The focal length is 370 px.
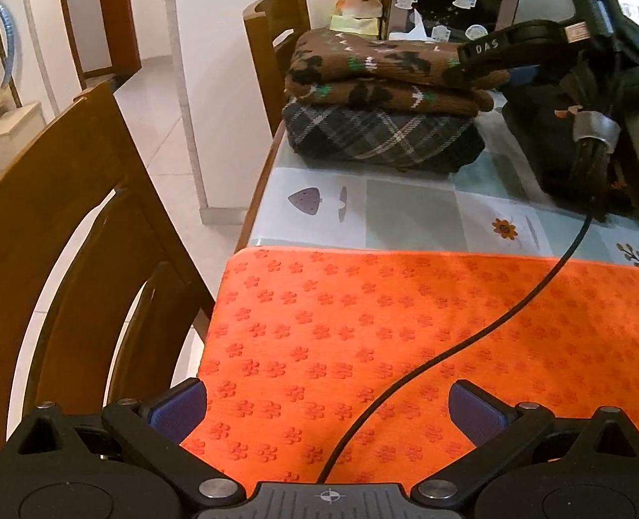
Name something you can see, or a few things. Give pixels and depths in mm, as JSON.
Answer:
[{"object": "grey plaid folded garment", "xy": [380, 136], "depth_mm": 351}, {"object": "desk", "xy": [410, 203], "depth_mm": 364}, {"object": "orange flower-printed cloth", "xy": [435, 323], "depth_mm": 271}]

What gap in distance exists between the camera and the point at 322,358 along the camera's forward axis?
0.820ft

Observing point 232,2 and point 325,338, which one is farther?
point 232,2

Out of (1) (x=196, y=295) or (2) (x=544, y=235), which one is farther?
(1) (x=196, y=295)

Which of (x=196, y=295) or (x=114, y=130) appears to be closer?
(x=114, y=130)

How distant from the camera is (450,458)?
203 mm

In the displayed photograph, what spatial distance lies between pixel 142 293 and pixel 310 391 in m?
0.273

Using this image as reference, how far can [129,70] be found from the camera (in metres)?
2.892

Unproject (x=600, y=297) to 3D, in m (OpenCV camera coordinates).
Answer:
(0.280, 0.032, 0.293)

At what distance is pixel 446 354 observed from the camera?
25.1cm

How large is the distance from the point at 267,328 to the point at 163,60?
12.947 ft

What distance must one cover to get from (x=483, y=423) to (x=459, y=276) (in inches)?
8.53

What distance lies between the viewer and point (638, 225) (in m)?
0.380

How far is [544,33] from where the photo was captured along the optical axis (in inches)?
7.23

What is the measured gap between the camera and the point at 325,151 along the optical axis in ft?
1.218

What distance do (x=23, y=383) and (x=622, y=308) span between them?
565 millimetres

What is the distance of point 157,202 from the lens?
406 mm

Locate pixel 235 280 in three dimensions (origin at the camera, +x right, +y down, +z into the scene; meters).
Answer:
(-0.067, 0.016, 0.292)
